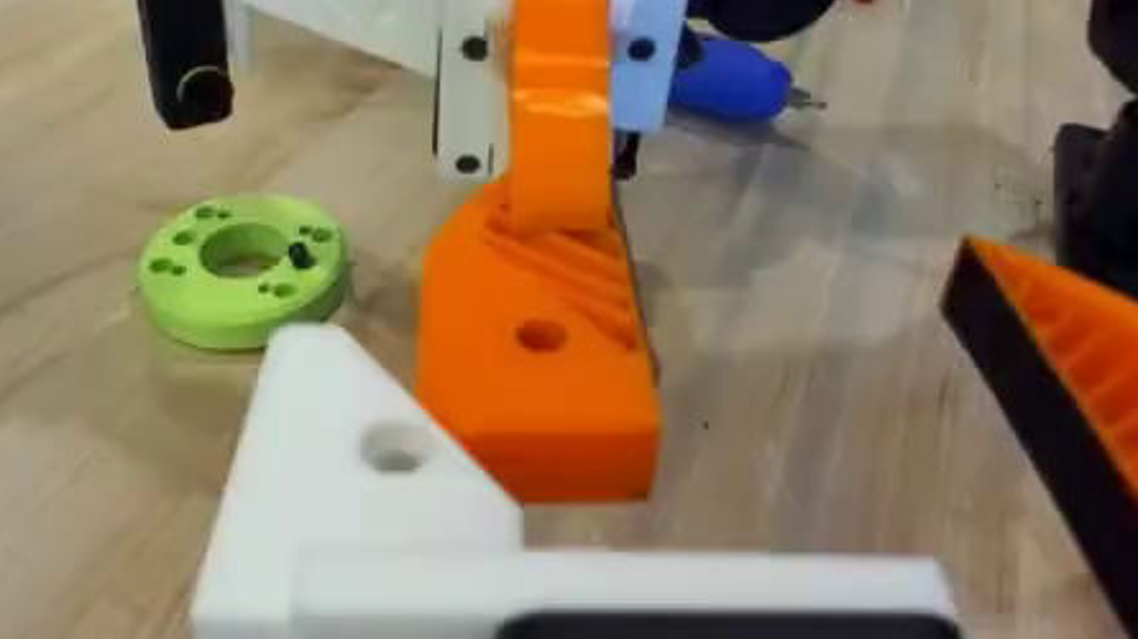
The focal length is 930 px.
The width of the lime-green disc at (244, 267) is 0.087 meters.
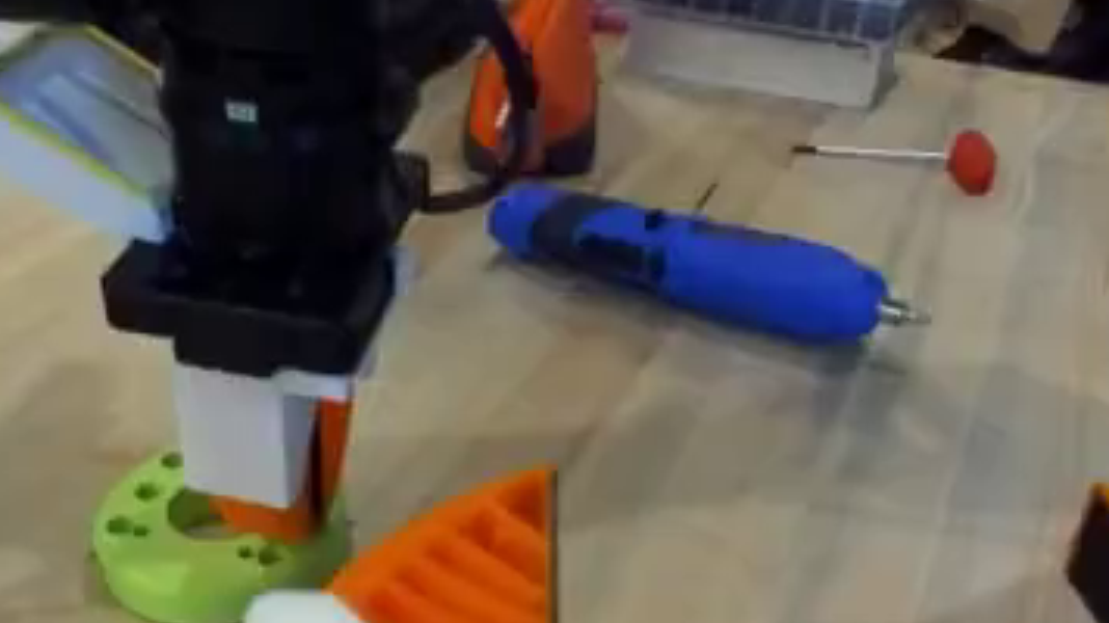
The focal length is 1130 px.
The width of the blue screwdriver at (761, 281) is 0.043 meters.
